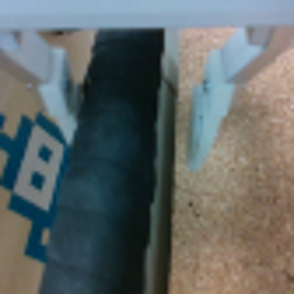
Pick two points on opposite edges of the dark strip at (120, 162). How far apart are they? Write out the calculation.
True size ≈ 2.8 cm
Edge pixels: (71, 157), (151, 166)
Apparent size = √((151 - 71)² + (166 - 157)²) = 81 px
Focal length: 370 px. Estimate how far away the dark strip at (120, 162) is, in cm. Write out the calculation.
Distance = focal length · true size / apparent size = 370 · 2.8 / 81 = 12.8 cm
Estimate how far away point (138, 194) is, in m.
0.13
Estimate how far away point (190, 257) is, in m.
0.25
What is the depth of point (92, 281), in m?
0.11
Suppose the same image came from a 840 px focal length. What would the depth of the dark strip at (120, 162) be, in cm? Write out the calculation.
Distance = focal length · true size / apparent size = 840 · 2.8 / 81 = 29.0 cm
